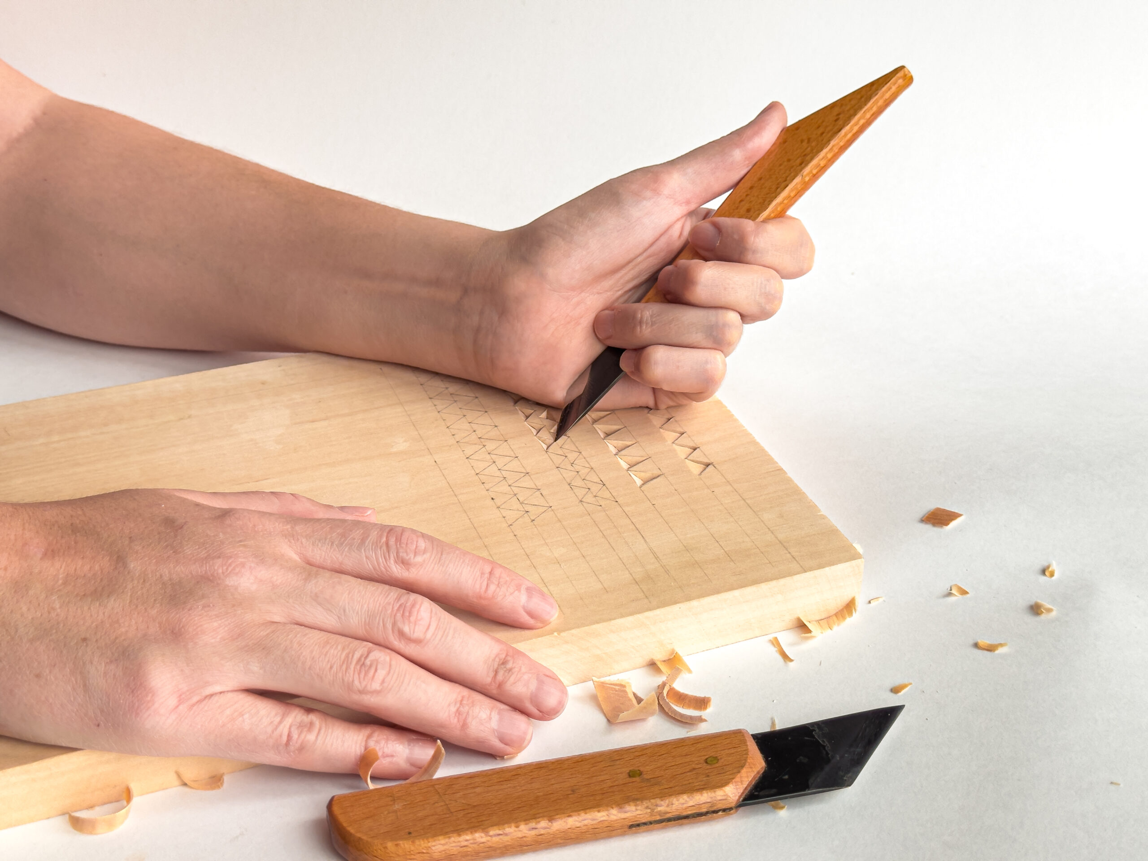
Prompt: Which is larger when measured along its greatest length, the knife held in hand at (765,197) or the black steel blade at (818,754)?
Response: knife held in hand

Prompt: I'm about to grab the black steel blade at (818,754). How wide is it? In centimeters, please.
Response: 1.8

